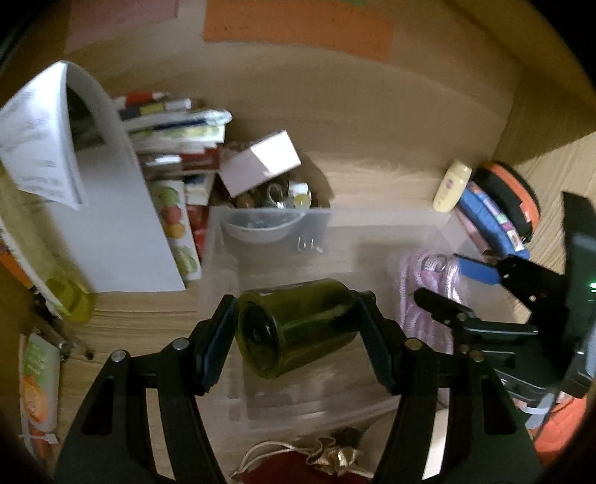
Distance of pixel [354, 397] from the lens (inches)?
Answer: 6 inches
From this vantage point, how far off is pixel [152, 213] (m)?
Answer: 0.14 metres
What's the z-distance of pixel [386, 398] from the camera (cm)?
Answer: 15 centimetres
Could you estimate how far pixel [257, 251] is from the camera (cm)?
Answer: 22 centimetres
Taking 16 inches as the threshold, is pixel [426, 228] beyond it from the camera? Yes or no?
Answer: No
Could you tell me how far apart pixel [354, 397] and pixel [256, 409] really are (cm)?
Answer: 8 centimetres
